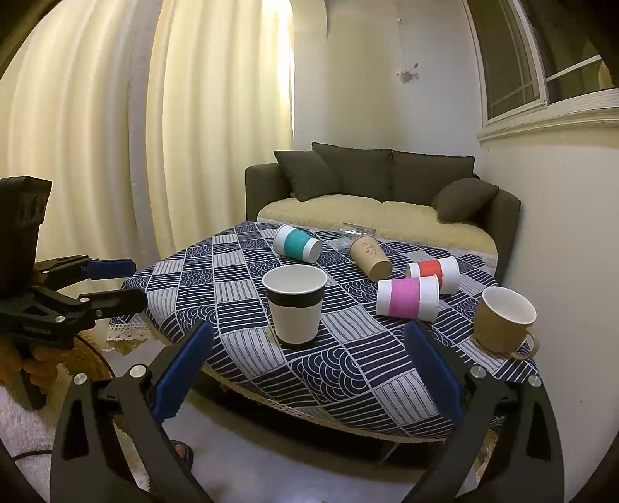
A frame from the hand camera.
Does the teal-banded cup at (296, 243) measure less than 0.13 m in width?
Yep

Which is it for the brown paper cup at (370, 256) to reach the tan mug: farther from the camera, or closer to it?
closer

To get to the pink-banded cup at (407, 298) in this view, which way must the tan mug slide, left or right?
left

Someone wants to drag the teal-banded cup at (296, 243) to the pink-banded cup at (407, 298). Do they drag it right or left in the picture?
right

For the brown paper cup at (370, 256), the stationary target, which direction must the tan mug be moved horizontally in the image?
left

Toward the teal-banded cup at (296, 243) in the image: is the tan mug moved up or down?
up

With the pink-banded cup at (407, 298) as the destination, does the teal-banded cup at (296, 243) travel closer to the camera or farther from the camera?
closer

